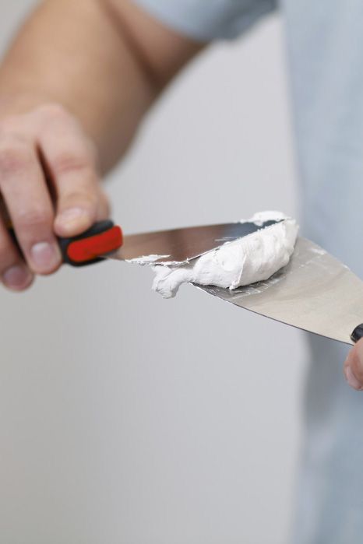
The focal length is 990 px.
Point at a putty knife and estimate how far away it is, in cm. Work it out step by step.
Pixel: (151, 242)
Opposite edges: (62, 250), (277, 222)
Size in pixels = sqrt((277 - 62)**2 + (250 - 222)**2) = 217 px
Real size ~ 11.7 cm
Distance from the camera = focal length * real size / size in pixels = 990 * 11.7 / 217 = 53.4 cm
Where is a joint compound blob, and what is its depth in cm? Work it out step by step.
Pixel: (235, 258)
Opposite edges: (154, 289), (296, 233)
Size in pixels = sqrt((296 - 154)**2 + (289 - 233)**2) = 153 px
Real size ~ 7.5 cm
Distance from the camera = focal length * real size / size in pixels = 990 * 7.5 / 153 = 48.5 cm
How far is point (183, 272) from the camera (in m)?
0.48
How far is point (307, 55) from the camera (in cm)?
59.2
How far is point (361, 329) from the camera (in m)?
0.45
